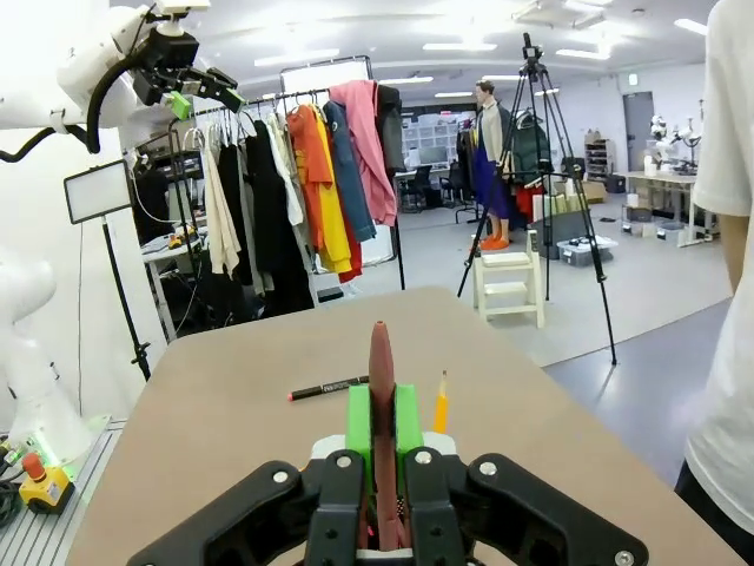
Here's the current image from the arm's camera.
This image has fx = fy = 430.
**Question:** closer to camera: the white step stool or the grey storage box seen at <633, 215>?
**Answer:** white step stool

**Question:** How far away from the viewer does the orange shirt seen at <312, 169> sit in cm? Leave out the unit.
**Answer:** 179.6

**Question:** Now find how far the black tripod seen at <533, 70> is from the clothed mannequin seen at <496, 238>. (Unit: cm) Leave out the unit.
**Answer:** 254.6

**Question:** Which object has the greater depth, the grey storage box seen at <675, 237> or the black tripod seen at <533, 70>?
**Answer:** grey storage box

